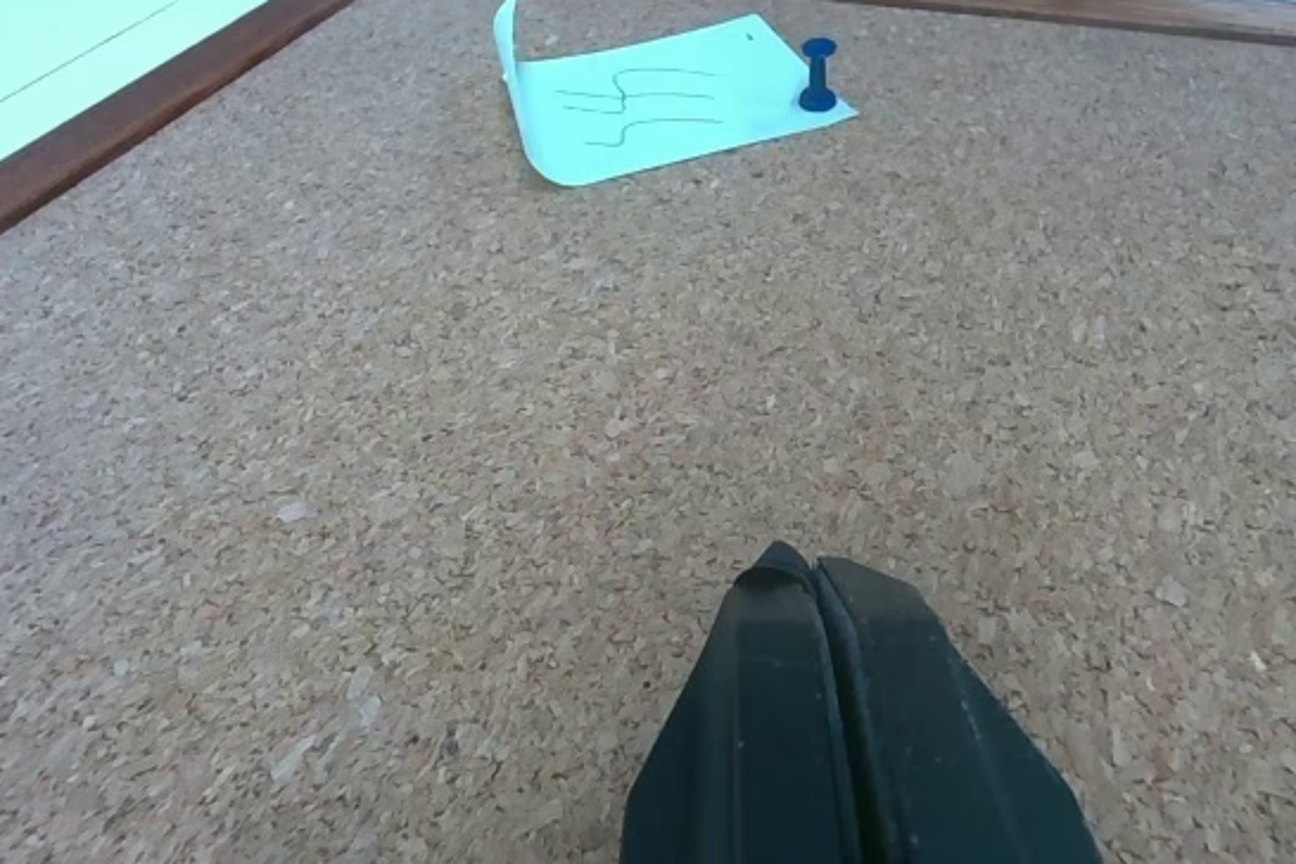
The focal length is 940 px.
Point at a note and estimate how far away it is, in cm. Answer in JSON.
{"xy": [604, 115], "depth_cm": 18.6}
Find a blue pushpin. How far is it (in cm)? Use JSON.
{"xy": [815, 98], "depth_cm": 18.4}
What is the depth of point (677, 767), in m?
0.072
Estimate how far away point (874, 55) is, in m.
0.200
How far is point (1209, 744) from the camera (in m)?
0.095
